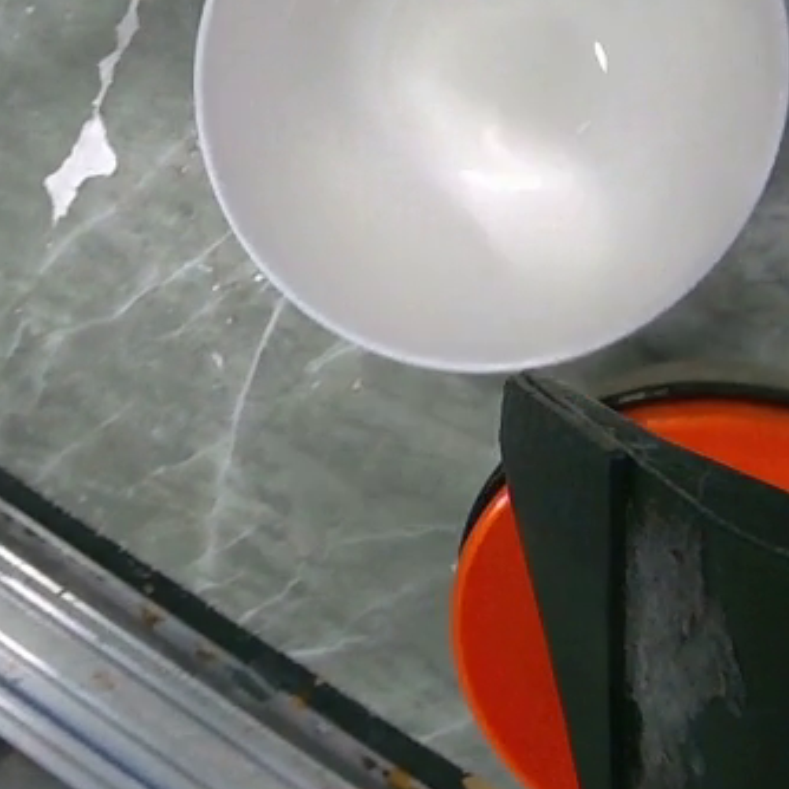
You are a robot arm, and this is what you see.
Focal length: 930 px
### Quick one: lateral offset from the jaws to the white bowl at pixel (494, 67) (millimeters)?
right: 58 millimeters

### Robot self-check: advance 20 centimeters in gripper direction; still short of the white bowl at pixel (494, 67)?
no

